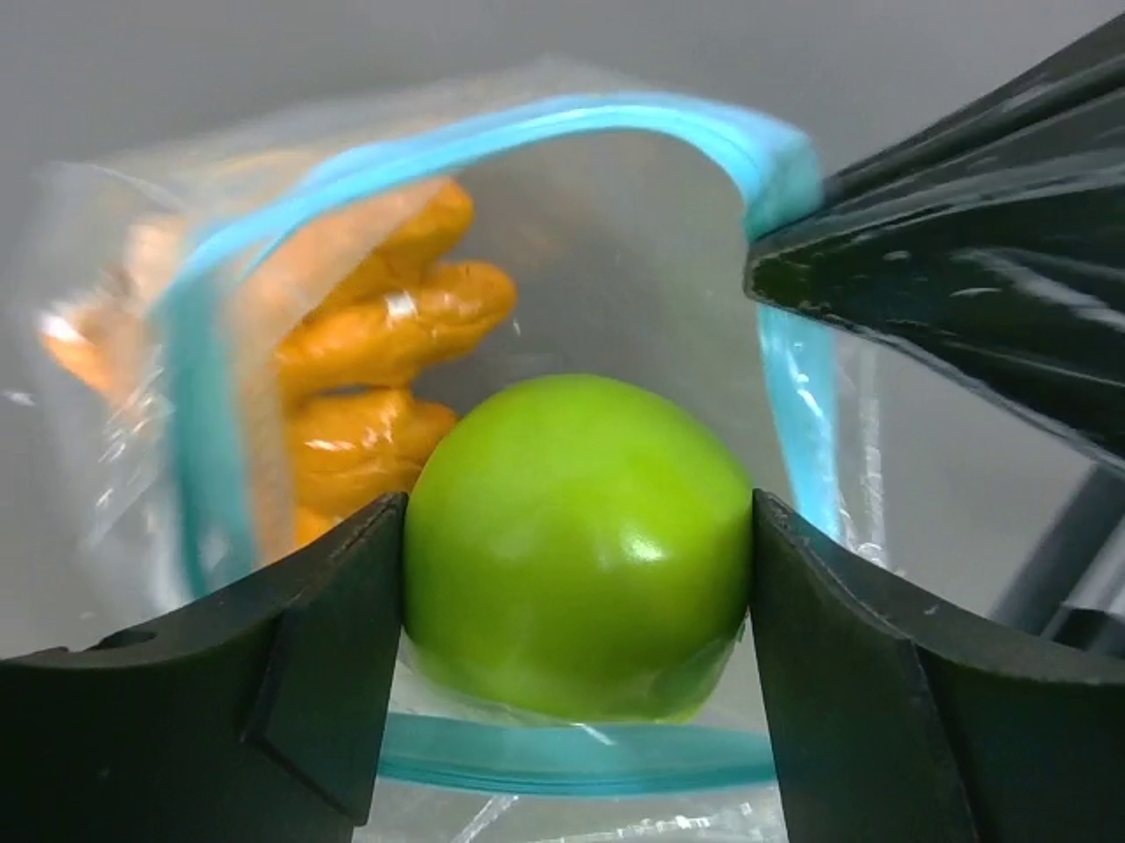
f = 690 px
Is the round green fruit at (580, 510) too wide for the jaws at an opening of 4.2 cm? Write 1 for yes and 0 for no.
1
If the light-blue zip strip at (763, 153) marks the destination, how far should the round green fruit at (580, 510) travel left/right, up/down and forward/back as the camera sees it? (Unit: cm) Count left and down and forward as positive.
[-2.9, -5.8, -1.1]
